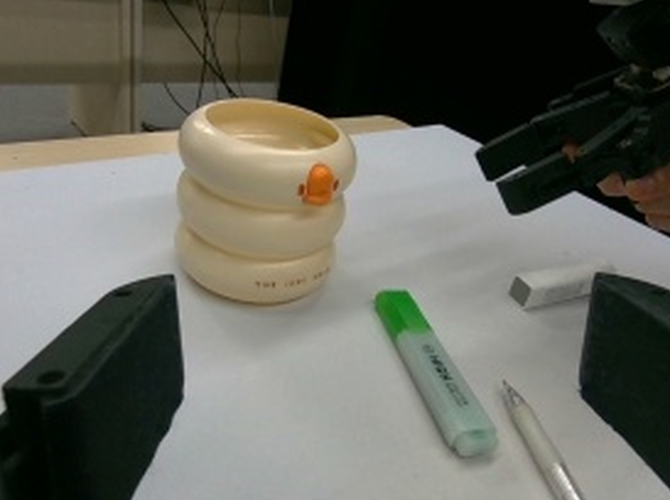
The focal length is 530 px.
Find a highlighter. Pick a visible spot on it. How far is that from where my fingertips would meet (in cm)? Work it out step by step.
Where the fingertips would meet: at (386, 300), depth ~ 11.4 cm
Highlighter: at (435, 368), depth ~ 28.9 cm
Ahead = object depth - fingertip depth = 28.9 - 11.4 = 17.5 cm
Right of the fingertips ~ 4.2 cm
Down from the fingertips ~ 4.9 cm
Straight-line distance = sqrt(ahead**2 + right**2 + down**2) = sqrt(17.5**2 + 4.2**2 + 4.9**2) = 18.7 cm
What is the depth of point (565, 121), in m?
0.337
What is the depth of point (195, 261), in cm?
31.2
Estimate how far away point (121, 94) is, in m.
1.669
